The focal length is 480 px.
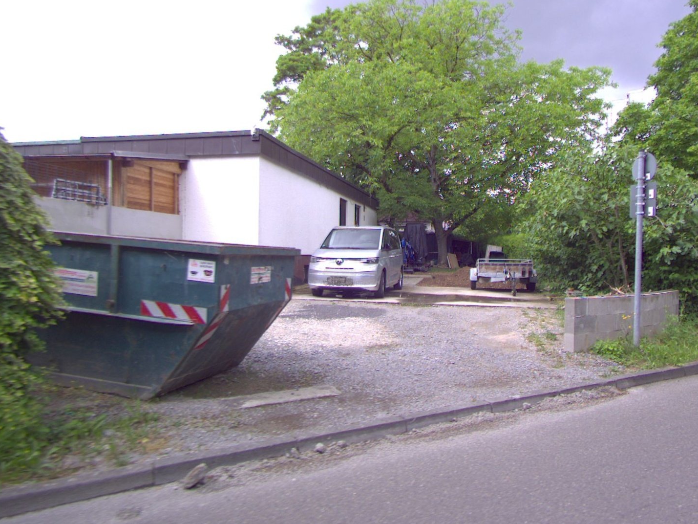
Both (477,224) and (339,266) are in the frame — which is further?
(477,224)

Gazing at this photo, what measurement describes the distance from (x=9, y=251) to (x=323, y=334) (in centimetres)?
492

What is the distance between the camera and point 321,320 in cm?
917

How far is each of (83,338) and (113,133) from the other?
31.3 ft

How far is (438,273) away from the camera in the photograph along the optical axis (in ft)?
67.4

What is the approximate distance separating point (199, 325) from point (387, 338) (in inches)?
157

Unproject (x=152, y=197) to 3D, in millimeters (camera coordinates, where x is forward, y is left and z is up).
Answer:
(11673, 4662, 1483)

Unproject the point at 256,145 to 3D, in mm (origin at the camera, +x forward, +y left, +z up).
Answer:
(11839, 2251, 2715)

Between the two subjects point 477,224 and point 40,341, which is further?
point 477,224

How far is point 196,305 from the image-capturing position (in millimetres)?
4453

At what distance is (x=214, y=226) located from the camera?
1227 cm

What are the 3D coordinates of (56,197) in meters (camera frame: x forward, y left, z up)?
(9.00, 5.29, 1.12)

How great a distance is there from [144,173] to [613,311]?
10099 mm

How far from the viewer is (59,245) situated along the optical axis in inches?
190

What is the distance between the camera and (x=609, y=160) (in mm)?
9408

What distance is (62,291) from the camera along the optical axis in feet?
15.7

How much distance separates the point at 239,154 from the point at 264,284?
7.40 meters

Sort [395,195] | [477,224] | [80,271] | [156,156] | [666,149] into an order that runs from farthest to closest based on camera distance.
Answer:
[477,224]
[395,195]
[666,149]
[156,156]
[80,271]

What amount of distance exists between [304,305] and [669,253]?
7516mm

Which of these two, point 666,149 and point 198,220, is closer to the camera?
point 198,220

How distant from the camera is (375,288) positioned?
477 inches

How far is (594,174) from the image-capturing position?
9.64 meters

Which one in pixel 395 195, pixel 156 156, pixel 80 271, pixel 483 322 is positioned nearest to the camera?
pixel 80 271
